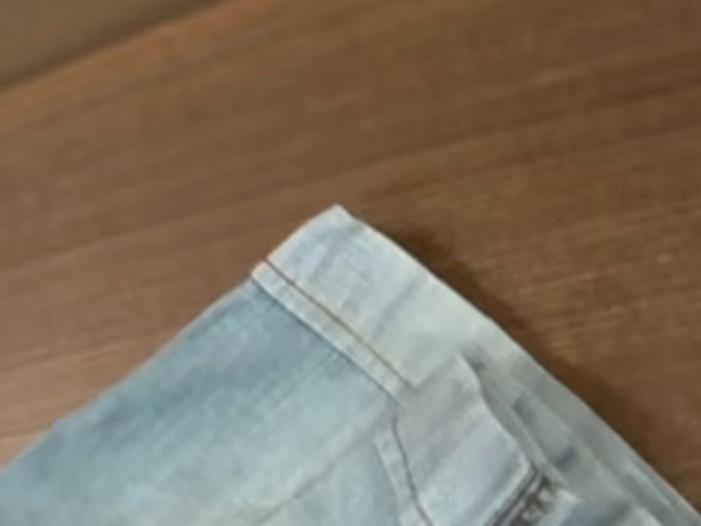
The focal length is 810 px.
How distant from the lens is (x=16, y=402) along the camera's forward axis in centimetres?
28.0

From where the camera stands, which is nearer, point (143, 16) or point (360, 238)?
point (360, 238)

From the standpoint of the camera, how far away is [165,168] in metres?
0.302

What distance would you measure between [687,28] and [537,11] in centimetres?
4.7

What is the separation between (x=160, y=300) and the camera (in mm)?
278

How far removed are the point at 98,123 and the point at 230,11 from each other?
7.0cm

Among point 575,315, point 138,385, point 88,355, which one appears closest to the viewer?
point 575,315

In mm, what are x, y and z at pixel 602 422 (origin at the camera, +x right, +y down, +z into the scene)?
(64, 41, 212)

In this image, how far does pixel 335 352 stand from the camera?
0.239 meters

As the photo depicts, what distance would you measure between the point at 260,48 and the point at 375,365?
142mm

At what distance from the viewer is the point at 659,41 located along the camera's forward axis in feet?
0.840

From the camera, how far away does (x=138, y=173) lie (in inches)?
12.05

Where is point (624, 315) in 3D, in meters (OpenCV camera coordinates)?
(0.073, 0.014, 0.224)

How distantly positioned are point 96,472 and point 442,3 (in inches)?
7.79

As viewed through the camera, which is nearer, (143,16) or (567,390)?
(567,390)

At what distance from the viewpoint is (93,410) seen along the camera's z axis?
25.7 cm

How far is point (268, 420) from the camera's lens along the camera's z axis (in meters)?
0.241

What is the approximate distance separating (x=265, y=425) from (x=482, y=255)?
8.2 centimetres

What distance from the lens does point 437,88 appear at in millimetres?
276

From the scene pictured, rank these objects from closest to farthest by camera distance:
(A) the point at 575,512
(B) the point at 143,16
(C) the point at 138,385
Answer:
(A) the point at 575,512
(C) the point at 138,385
(B) the point at 143,16

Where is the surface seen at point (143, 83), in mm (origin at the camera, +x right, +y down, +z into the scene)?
(-84, -72, 326)

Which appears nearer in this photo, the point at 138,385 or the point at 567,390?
the point at 567,390

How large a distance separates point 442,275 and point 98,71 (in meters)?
0.183
